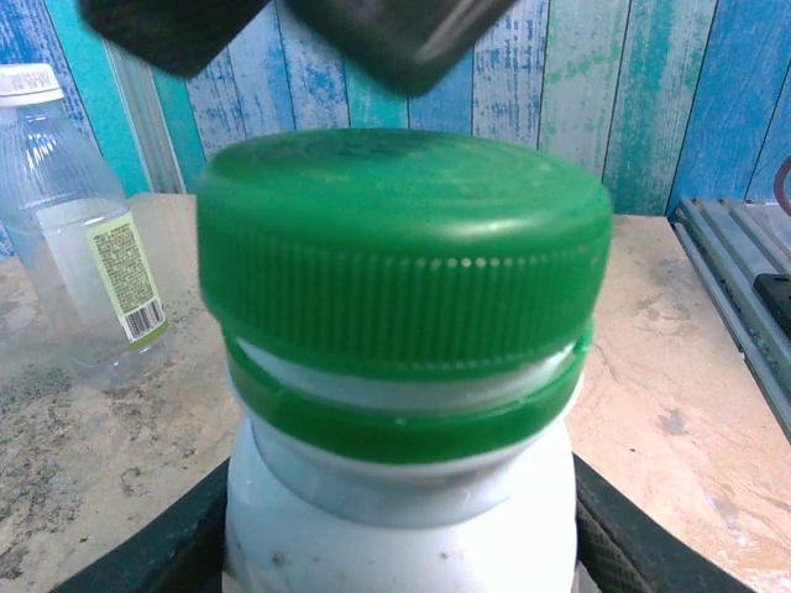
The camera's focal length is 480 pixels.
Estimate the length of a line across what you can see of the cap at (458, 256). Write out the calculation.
Actual size ≈ 4.3 cm
Opposite edges: (199, 248), (604, 261)
Apparent size = √((604 − 199)² + (261 − 248)²) = 405 px
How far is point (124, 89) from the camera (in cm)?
67.1
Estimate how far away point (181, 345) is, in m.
0.374
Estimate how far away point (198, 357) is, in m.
0.359
